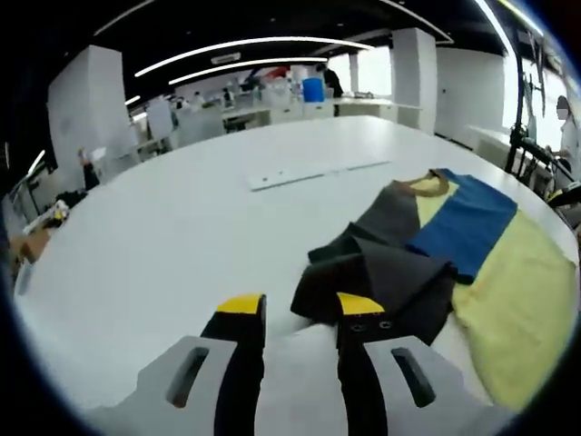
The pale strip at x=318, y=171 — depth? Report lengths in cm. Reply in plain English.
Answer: 34.3 centimetres, roughly.
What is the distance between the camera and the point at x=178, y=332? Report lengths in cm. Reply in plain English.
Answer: Its depth is about 11.7 centimetres.
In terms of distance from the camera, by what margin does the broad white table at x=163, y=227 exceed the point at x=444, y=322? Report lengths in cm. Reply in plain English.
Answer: 14.1 centimetres behind.
